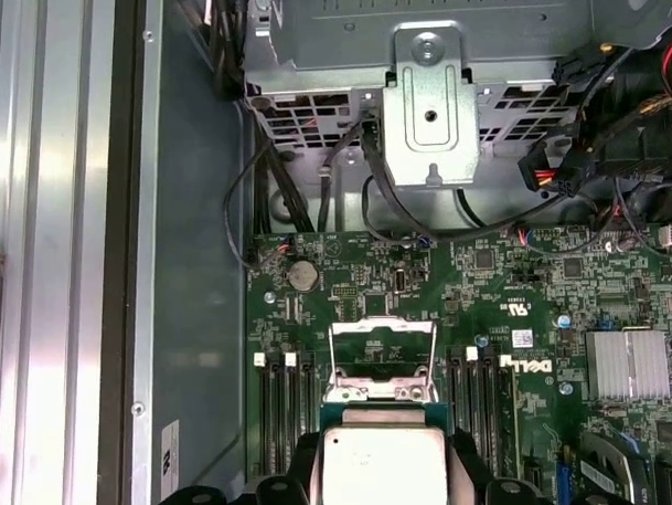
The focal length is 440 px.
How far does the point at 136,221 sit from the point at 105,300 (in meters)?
0.030

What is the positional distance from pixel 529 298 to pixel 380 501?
7.47 inches

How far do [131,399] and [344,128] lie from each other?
201 mm

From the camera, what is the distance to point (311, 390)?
288 mm

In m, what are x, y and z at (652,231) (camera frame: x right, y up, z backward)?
(0.212, 0.014, -0.288)

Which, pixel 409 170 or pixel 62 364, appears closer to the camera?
pixel 409 170

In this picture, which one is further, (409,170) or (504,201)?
(504,201)

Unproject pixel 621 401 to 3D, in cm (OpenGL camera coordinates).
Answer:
(18.5, -9.6, -27.6)

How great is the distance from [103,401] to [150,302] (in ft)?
0.123

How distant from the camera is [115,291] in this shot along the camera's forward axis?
155 mm

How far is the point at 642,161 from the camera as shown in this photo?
223mm

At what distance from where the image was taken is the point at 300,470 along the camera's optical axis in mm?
128

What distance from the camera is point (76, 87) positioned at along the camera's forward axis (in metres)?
0.356

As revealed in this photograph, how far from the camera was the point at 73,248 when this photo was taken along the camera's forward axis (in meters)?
0.343

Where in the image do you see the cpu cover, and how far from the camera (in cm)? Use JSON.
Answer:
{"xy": [383, 353], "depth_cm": 29.1}

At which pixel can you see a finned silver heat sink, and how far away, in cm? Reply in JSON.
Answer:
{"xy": [627, 364], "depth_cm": 26.9}

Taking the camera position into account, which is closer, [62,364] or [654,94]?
[654,94]

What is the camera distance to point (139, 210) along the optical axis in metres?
0.158

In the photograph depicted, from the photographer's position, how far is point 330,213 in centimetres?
32.2
